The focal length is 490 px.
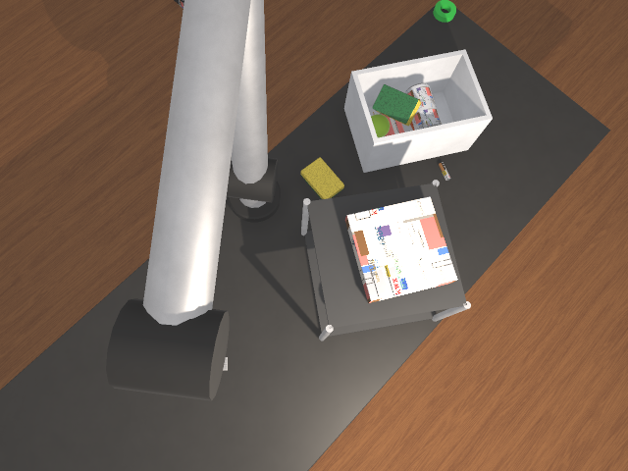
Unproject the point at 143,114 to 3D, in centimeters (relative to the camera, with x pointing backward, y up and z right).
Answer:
(-201.1, 50.2, -70.5)

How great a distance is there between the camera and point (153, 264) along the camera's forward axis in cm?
54.6

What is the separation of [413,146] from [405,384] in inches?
36.93

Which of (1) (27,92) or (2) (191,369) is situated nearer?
(2) (191,369)

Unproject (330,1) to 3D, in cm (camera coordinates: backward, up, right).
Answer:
(-221.5, 106.8, 7.4)

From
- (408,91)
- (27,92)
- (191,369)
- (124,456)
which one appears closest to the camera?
(191,369)

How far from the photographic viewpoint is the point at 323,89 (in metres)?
2.084

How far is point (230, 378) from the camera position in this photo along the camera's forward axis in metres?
1.138

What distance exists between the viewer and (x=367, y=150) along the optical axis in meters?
1.211

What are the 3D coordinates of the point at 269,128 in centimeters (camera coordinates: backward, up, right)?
(-202.1, 44.7, -18.6)

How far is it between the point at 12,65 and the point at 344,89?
60.97 inches

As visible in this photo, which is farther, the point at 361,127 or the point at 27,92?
the point at 27,92

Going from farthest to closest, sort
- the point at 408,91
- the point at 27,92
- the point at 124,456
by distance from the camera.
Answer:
the point at 27,92, the point at 408,91, the point at 124,456

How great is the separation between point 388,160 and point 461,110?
0.808 feet

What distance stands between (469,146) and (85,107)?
155.8 cm

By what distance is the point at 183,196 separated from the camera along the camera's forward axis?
543 mm

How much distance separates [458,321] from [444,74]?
949 mm

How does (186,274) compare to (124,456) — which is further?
(124,456)

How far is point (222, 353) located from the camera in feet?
1.924

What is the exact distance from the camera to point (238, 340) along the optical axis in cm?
116.2

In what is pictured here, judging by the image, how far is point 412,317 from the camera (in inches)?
46.75

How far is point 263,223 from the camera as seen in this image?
1.248m

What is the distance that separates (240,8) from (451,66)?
833 mm
